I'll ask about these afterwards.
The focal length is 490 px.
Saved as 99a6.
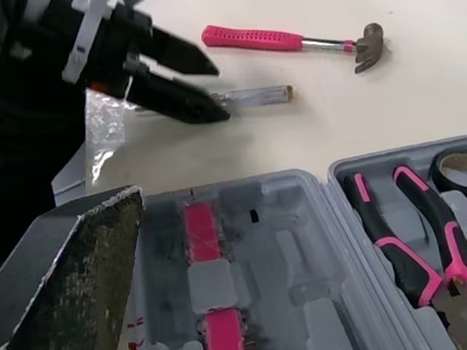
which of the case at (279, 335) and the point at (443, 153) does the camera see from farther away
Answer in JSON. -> {"answer": "point at (443, 153)"}
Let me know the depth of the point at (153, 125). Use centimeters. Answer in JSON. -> {"answer_cm": 40.0}
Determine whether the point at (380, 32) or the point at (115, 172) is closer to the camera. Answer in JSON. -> {"answer": "point at (115, 172)"}
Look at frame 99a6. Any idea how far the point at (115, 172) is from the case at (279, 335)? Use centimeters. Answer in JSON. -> {"answer_cm": 17.9}
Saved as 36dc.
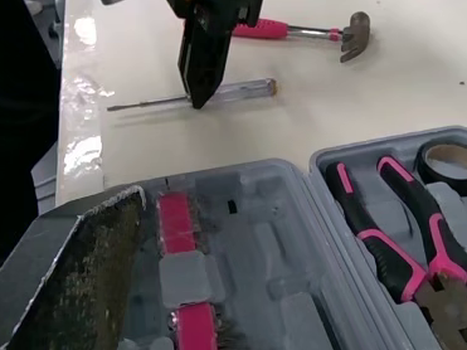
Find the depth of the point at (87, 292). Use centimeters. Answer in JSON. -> {"answer_cm": 7.2}
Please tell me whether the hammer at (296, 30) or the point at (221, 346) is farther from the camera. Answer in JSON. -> {"answer": "hammer at (296, 30)"}
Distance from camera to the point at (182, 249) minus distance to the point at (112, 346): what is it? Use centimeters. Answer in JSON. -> {"answer_cm": 17.6}
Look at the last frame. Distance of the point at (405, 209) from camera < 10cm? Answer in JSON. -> {"answer": false}
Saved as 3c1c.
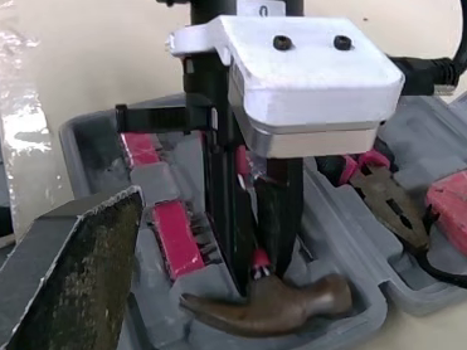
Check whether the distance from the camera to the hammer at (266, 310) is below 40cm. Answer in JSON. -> {"answer": true}
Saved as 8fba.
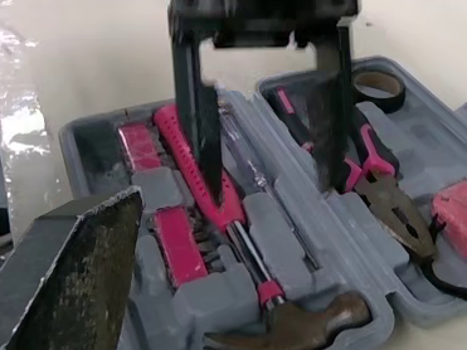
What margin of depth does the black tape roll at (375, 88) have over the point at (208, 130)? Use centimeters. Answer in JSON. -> {"answer_cm": 12.9}
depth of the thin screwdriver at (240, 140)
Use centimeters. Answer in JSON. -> {"answer_cm": 30.9}
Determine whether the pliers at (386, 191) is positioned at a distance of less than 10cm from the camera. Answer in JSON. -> {"answer": false}
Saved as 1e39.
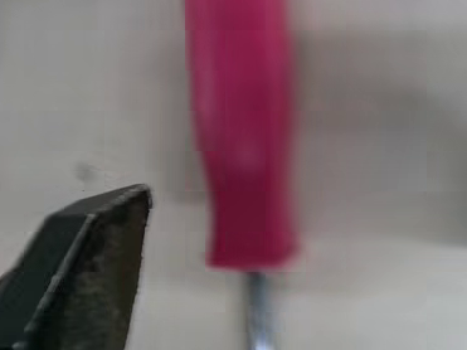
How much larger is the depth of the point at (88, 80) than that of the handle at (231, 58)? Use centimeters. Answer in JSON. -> {"answer_cm": 2.6}
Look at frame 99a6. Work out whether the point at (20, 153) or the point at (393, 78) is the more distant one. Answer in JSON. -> {"answer": "point at (20, 153)"}
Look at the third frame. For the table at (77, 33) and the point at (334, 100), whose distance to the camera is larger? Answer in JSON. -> {"answer": "table at (77, 33)"}
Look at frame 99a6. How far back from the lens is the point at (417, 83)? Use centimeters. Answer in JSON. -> {"answer_cm": 41.3}
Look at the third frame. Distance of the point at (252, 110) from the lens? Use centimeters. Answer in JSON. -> {"answer_cm": 13.5}
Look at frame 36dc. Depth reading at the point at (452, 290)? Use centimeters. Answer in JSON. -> {"answer_cm": 22.4}
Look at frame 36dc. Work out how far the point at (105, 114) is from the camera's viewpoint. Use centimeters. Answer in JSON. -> {"answer_cm": 39.0}
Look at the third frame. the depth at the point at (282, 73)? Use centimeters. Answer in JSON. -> {"answer_cm": 13.3}
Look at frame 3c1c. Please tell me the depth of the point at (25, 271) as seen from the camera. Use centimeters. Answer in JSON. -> {"answer_cm": 6.6}
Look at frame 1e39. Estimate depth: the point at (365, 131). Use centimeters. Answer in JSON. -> {"answer_cm": 10.4}
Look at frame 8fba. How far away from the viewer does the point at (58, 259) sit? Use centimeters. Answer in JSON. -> {"answer_cm": 6.7}
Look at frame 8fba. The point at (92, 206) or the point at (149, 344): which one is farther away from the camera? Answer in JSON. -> {"answer": "point at (149, 344)"}
